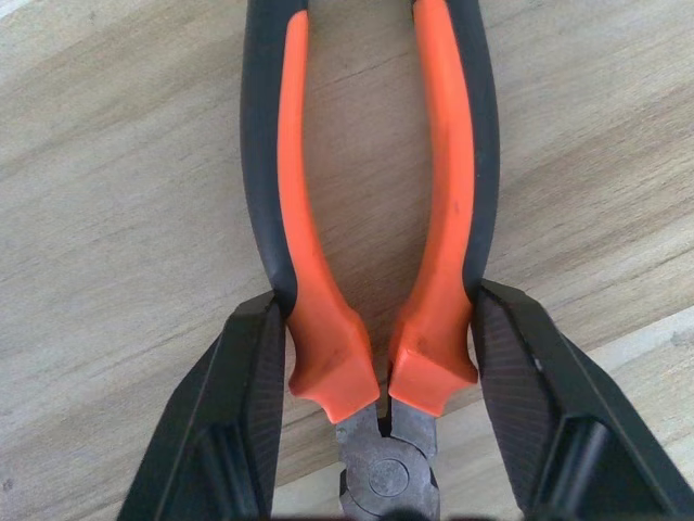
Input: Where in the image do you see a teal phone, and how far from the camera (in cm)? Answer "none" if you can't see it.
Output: none
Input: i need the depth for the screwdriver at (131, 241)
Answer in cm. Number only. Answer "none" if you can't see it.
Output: none
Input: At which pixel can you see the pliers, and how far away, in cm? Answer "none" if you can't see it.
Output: (447, 217), 8.6 cm
